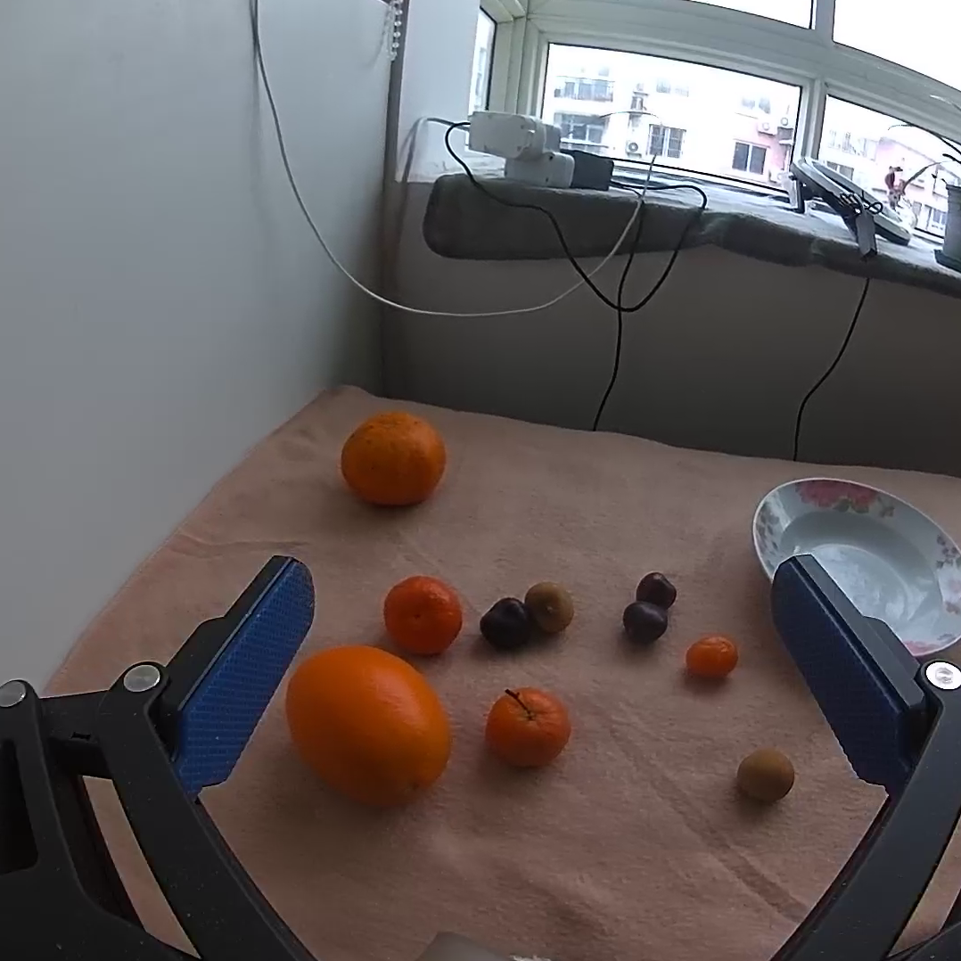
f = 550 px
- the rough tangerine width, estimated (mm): 74
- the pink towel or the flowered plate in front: pink towel
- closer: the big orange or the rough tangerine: big orange
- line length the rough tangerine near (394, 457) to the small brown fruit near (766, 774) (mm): 284
